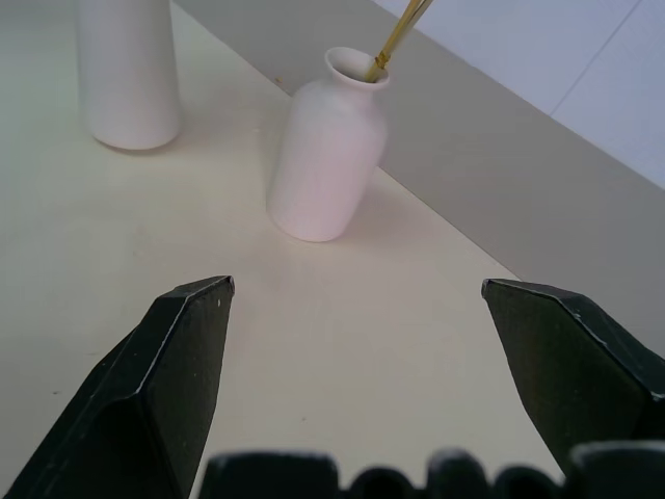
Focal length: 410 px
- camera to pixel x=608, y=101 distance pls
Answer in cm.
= 59.5
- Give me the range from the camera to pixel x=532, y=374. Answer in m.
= 0.082
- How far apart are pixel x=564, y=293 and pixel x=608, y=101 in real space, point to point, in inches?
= 26.5
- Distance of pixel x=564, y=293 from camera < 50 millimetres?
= Nope.
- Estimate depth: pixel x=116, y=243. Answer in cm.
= 28.8
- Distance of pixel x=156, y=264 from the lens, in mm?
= 288
